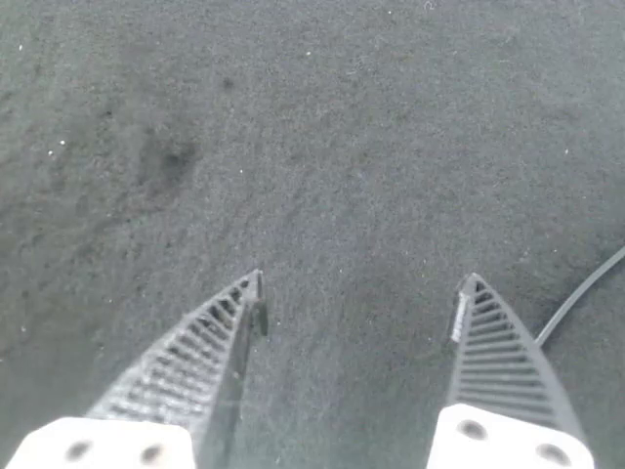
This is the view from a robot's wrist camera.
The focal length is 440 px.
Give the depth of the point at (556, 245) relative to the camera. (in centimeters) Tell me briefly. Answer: Maybe 17.4 centimetres.
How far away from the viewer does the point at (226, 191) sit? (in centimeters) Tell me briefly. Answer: 19.0 centimetres, roughly.
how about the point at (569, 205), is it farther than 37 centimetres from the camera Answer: No.
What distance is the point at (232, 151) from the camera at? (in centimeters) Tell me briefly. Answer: About 19.6 centimetres from the camera.
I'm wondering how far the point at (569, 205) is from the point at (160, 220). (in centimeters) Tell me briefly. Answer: 16.8 centimetres or so.
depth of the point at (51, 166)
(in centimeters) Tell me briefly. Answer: It's 19.8 centimetres away.
